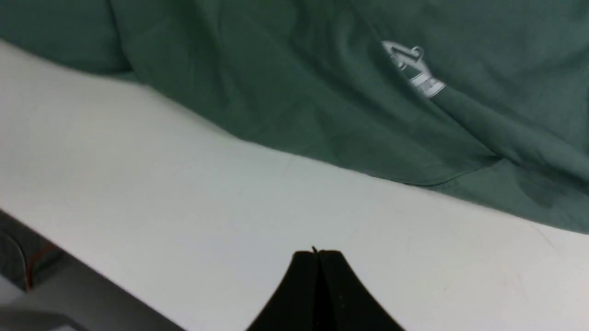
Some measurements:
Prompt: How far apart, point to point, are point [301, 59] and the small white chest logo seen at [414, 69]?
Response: about 83 mm

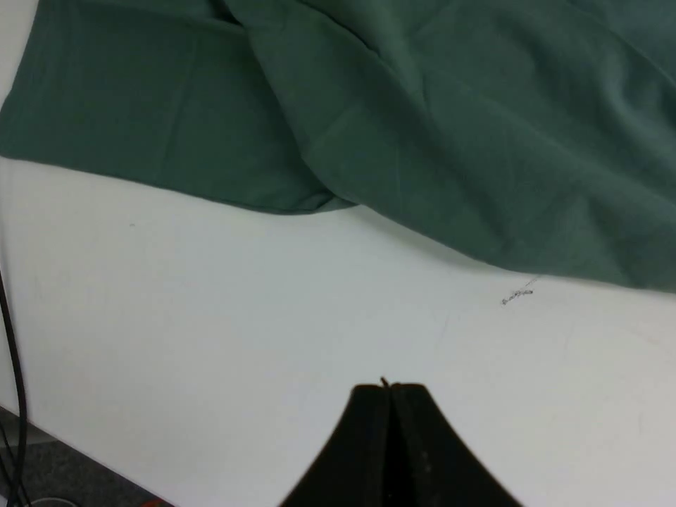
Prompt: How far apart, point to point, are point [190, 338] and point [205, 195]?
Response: about 93 mm

